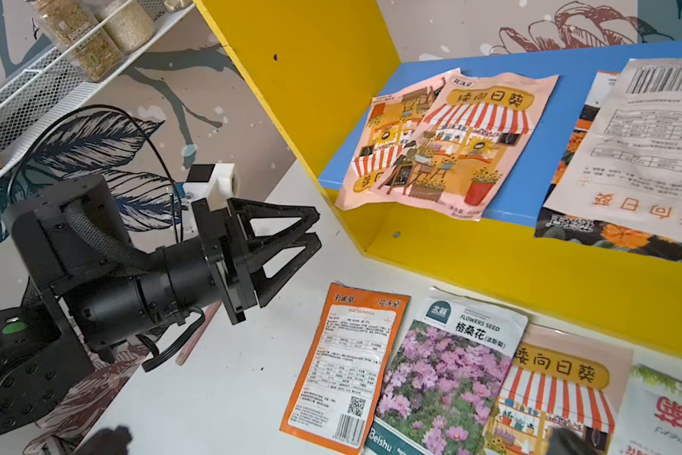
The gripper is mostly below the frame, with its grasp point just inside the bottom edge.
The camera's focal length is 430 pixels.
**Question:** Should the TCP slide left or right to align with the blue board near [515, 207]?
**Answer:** right

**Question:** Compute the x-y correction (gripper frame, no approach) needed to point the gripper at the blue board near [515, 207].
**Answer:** right 142 mm, then down 63 mm

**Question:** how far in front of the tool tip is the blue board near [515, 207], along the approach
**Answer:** about 236 mm

